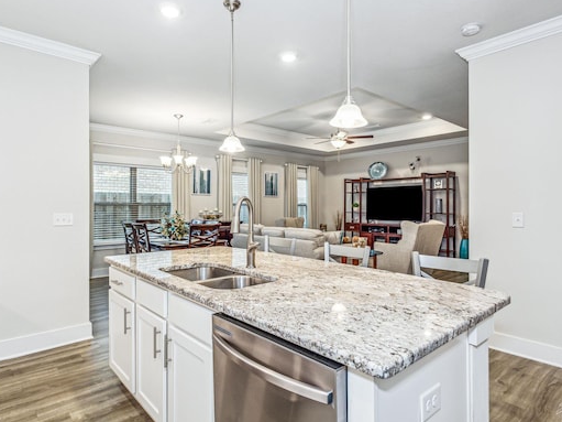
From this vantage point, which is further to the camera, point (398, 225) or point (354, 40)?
point (398, 225)

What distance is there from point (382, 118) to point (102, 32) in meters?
5.01

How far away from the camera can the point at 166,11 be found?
2519 mm

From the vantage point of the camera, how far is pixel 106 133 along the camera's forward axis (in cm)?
602

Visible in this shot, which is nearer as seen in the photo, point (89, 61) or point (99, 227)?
point (89, 61)

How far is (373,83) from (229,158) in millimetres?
4066

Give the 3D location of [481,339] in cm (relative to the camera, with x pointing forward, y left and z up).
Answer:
(137, -77, -49)

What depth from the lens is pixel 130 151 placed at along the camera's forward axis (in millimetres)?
6295

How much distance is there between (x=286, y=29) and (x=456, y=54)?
5.68 feet

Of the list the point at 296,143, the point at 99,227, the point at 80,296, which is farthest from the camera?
the point at 296,143

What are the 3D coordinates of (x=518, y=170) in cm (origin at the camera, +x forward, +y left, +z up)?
(304, -203, 35)

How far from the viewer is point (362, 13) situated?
8.59 ft

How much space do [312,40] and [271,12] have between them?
1.90ft

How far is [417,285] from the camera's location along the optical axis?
1.73 m

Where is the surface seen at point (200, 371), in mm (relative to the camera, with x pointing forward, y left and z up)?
(1543, 361, -717)

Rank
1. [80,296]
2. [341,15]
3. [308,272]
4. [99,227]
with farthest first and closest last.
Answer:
1. [99,227]
2. [80,296]
3. [341,15]
4. [308,272]

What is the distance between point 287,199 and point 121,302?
21.7 ft

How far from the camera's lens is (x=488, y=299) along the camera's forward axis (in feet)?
4.91

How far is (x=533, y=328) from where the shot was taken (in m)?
2.97

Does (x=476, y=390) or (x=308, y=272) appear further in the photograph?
(x=308, y=272)

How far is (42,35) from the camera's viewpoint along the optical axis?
2.83 metres

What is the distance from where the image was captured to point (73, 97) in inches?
123

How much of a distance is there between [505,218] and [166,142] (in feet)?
18.9
